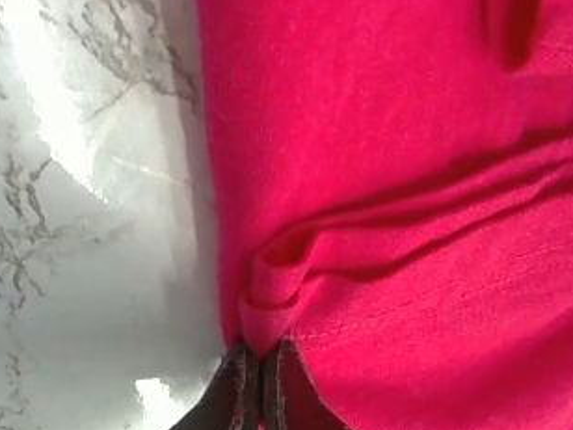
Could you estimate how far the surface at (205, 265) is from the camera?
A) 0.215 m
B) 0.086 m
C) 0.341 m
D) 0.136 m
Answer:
D) 0.136 m
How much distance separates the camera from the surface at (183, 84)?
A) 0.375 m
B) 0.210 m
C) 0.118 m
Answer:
C) 0.118 m
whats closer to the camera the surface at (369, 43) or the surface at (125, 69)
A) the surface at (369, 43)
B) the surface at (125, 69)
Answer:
B) the surface at (125, 69)
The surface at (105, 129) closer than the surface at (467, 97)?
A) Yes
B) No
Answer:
A) Yes
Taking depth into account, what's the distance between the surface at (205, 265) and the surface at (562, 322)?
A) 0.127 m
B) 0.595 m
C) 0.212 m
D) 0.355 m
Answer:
A) 0.127 m
